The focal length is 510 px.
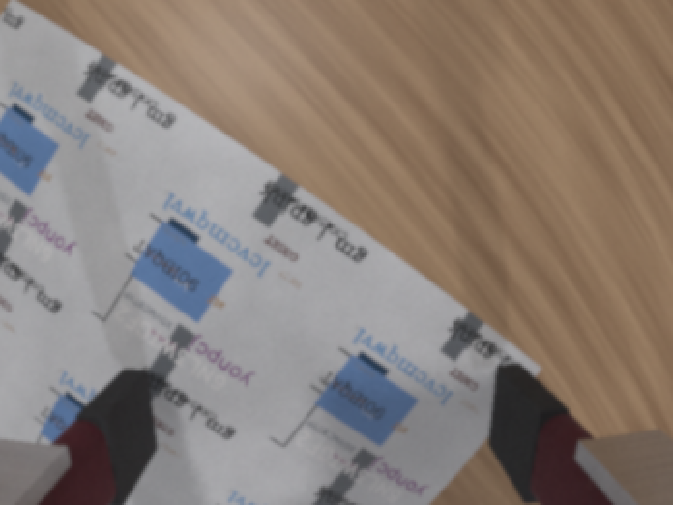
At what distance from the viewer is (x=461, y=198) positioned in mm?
143

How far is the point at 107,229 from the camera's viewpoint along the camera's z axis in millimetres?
139

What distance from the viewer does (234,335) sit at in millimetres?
143

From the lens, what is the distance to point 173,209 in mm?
139

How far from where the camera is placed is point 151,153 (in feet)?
0.452

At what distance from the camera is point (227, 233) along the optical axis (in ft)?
0.461

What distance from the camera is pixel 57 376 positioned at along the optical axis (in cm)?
14.2

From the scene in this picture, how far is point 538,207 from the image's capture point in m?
0.144
